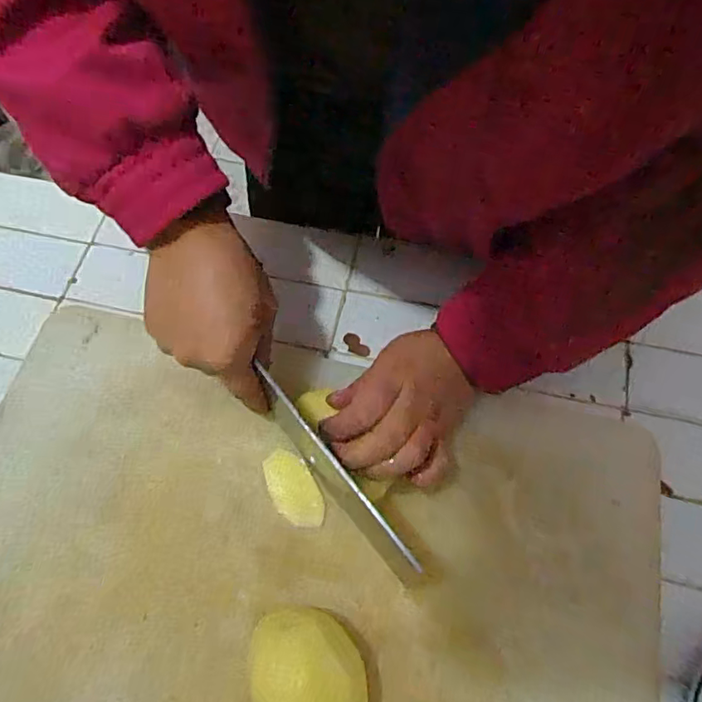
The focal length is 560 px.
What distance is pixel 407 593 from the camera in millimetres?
368

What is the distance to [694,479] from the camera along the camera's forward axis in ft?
1.592

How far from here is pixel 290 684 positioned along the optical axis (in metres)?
0.305

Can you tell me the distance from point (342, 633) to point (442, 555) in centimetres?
9.4

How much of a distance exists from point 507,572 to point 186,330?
26.4cm

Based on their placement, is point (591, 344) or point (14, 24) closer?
point (14, 24)

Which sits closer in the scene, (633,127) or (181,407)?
(633,127)

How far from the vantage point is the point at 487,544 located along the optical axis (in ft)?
1.263

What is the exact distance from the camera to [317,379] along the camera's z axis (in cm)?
46.1

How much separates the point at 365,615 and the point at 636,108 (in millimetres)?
376

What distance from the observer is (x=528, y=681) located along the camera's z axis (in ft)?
1.138

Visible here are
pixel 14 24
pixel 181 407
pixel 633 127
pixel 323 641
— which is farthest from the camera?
pixel 181 407

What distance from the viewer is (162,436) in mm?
420

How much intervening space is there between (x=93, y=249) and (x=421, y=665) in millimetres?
434

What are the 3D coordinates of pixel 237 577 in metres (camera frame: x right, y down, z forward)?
(-0.076, 0.152, 0.374)

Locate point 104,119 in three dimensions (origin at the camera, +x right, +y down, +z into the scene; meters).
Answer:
(-0.128, -0.120, 0.288)

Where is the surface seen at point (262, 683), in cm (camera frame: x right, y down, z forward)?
(-4.9, 18.3, 30.6)

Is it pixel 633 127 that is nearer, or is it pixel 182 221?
pixel 182 221

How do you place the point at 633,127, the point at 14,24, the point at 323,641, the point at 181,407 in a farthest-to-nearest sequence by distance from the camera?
1. the point at 181,407
2. the point at 633,127
3. the point at 323,641
4. the point at 14,24

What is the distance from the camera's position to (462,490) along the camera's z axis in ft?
1.323

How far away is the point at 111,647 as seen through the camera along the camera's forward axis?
35.6cm

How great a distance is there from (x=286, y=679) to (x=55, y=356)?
0.306 m

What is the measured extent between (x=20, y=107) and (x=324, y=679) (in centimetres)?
34.4
